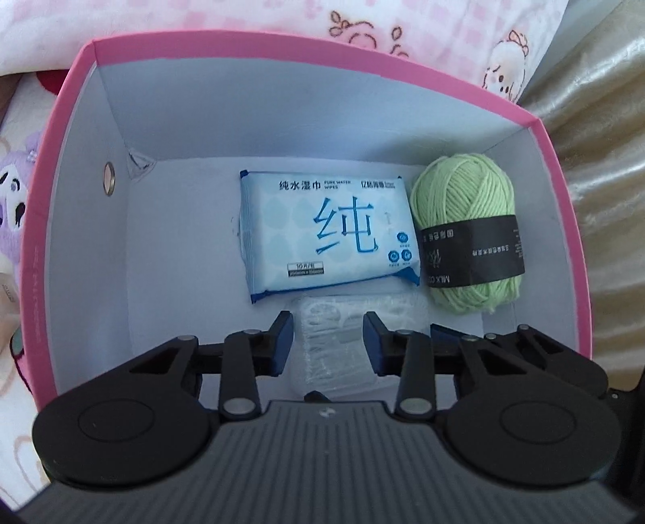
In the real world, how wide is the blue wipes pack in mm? 71
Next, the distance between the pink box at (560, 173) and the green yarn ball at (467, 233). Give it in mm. 93
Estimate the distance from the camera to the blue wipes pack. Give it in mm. 184
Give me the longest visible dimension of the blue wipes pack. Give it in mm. 114
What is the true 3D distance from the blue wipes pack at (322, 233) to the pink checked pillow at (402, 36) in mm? 162
